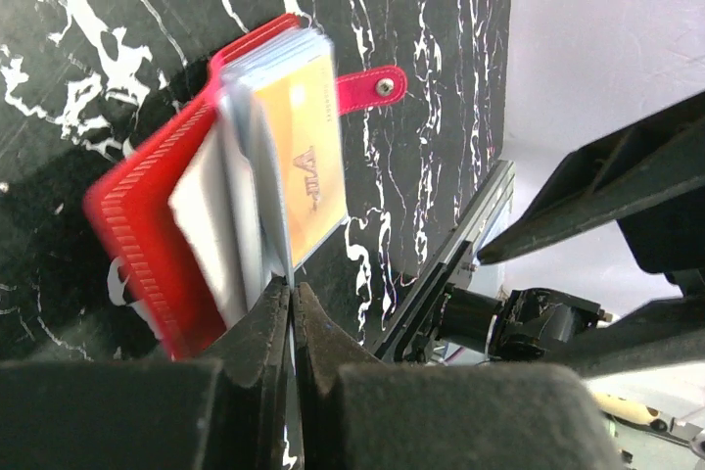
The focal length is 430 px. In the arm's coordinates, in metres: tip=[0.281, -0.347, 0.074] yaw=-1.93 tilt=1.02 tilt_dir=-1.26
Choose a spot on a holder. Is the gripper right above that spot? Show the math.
Holder: pixel (146, 246)
Where the gripper would land: (182, 252)
Gap right in the image ≈ -0.046 m
Gap up in the image ≈ 0.025 m
Image right, in the arm's axes = (cos(yaw), sin(yaw)) = (cos(-1.93), sin(-1.93)) = (-0.352, -0.936)
Image up, in the arm's axes = (-sin(yaw), cos(yaw)) = (0.936, -0.352)
Move = gap right × image right + gap up × image up = -0.046 × (-0.352, -0.936) + 0.025 × (0.936, -0.352) = (0.040, 0.034) m
New position = tip + move = (0.281, -0.347) + (0.040, 0.034) = (0.321, -0.313) m
Length of the move = √(0.040² + 0.034²) = 0.052 m
Lined up (within 0.02 m)? 0.052 ≥ 0.02, so no
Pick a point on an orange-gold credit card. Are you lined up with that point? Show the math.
Orange-gold credit card: pixel (312, 162)
Where the gripper would land: (182, 252)
Gap right in the image ≈ 0.041 m
Gap up in the image ≈ 0.038 m
Image right, in the arm's axes = (cos(yaw), sin(yaw)) = (cos(-1.93), sin(-1.93)) = (-0.352, -0.936)
Image up, in the arm's axes = (-sin(yaw), cos(yaw)) = (0.936, -0.352)
Move = gap right × image right + gap up × image up = 0.041 × (-0.352, -0.936) + 0.038 × (0.936, -0.352) = (0.021, -0.052) m
New position = tip + move = (0.281, -0.347) + (0.021, -0.052) = (0.302, -0.399) m
Length of the move = √(0.021² + (-0.052)²) = 0.056 m
Lined up (within 0.02 m)? 0.056 ≥ 0.02, so no
